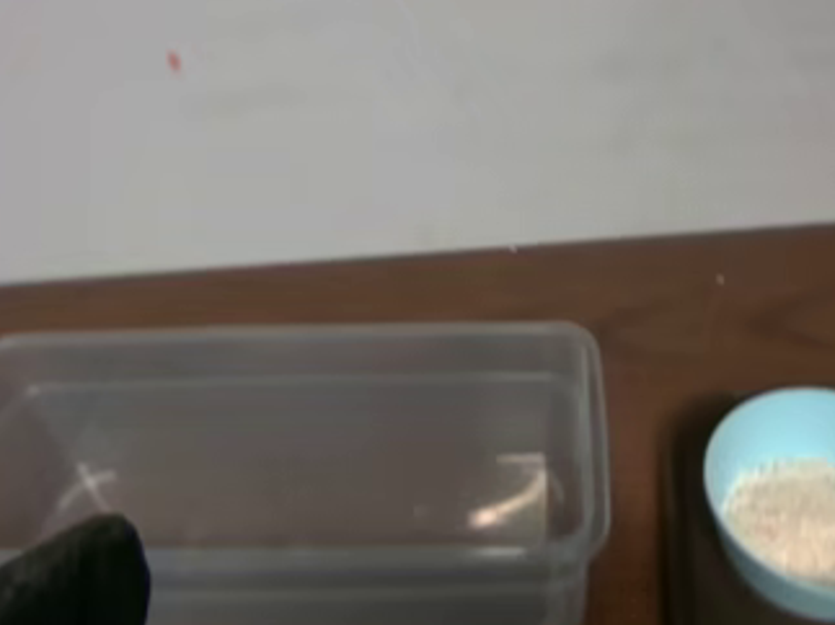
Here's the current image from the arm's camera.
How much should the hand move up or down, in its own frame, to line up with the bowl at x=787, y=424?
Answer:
8.3 in down
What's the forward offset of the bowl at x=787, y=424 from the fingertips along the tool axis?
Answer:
about 11.8 in
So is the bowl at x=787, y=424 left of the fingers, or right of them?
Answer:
right
